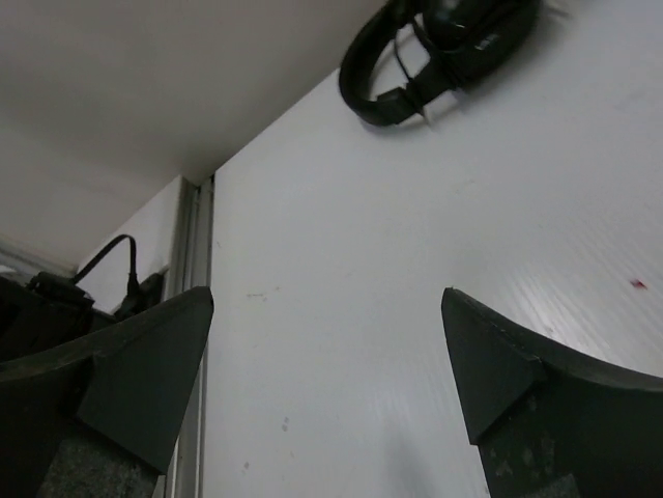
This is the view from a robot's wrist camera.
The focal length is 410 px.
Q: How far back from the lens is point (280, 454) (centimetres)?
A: 26.7 cm
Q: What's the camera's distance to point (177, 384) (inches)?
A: 4.8 in
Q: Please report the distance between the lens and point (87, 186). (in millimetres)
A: 613 mm
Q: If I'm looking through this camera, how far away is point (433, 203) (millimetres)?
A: 297 mm
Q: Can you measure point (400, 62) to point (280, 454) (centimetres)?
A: 34.3 cm
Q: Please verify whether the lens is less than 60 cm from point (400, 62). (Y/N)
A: Y
